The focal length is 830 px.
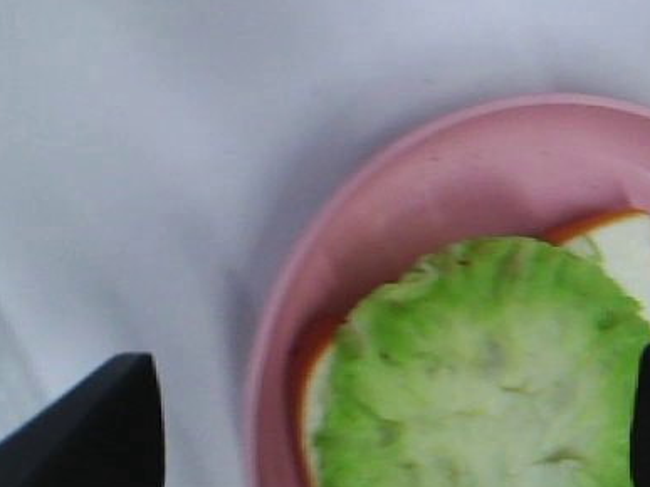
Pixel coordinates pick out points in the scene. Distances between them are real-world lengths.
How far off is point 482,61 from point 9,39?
150 mm

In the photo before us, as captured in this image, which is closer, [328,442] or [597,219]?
[328,442]

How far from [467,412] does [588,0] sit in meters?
0.151

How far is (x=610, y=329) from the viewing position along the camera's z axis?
0.835 ft

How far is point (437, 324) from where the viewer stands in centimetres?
24.6

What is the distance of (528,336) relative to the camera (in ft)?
0.825

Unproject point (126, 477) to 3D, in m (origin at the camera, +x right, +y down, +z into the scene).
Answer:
(-0.025, 0.029, 0.109)

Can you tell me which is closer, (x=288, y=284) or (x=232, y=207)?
(x=288, y=284)

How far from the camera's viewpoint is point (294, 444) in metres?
0.251

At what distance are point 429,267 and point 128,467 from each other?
14.6 cm

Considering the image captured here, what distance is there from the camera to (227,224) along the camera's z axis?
0.874ft

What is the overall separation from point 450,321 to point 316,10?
0.110m

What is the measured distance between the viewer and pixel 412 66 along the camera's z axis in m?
0.275

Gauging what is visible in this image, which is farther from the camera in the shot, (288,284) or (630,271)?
(630,271)

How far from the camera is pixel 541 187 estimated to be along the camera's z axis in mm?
277

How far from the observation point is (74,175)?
0.258 m

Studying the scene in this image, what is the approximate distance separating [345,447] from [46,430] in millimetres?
154

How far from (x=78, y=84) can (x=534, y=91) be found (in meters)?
0.151

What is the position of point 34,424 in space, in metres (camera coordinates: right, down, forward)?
(-0.033, 0.020, 0.101)

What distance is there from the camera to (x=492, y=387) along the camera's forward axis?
251 millimetres

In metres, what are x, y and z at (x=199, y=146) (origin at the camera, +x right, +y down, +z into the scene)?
(-0.040, -0.031, 0.264)
